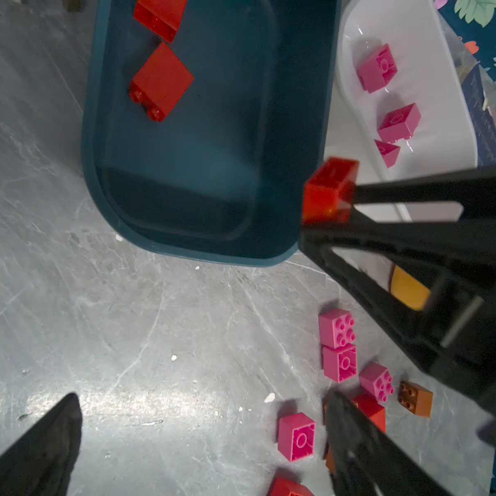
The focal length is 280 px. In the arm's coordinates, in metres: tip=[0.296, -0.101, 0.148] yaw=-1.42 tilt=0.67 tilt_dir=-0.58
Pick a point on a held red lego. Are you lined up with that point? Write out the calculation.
Held red lego: pixel (328, 193)
Going straight down, the gripper lands at: (128, 321)
Gap right in the image ≈ 0.057 m
Gap up in the image ≈ 0.074 m
Image right, in the arm's axes = (cos(yaw), sin(yaw)) = (cos(-1.42), sin(-1.42)) = (0.150, -0.989)
Image up, in the arm's axes = (-sin(yaw), cos(yaw)) = (0.989, 0.150)
Move = gap right × image right + gap up × image up = 0.057 × (0.150, -0.989) + 0.074 × (0.989, 0.150) = (0.082, -0.045) m
Target = tip + move = (0.296, -0.101) + (0.082, -0.045) = (0.378, -0.146) m
Length of the move = √(0.082² + (-0.045)²) = 0.094 m
Lined up (within 0.02 m)? 0.094 ≥ 0.02, so no
